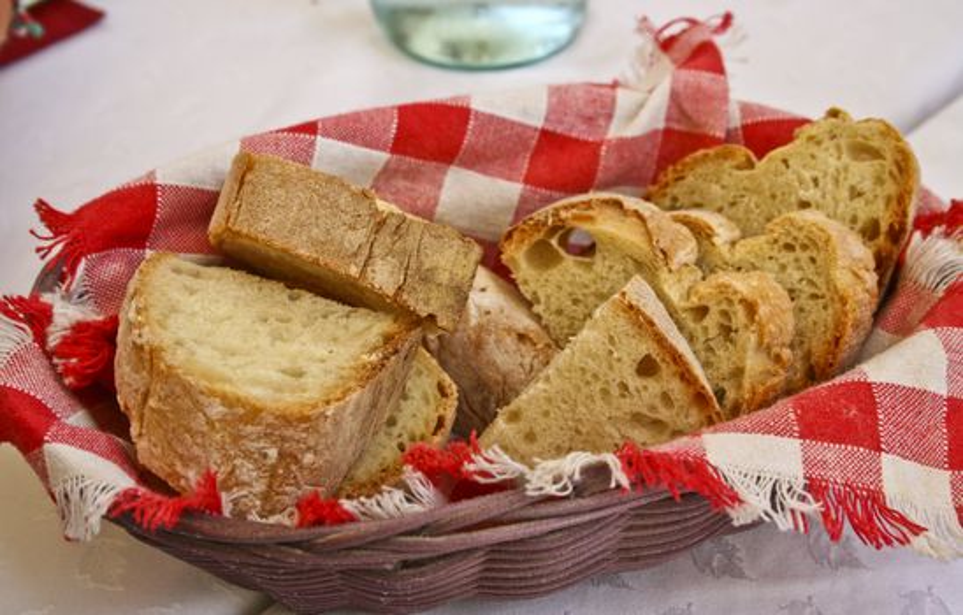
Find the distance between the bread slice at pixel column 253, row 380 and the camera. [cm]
58.0

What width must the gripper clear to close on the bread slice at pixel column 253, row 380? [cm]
9.5

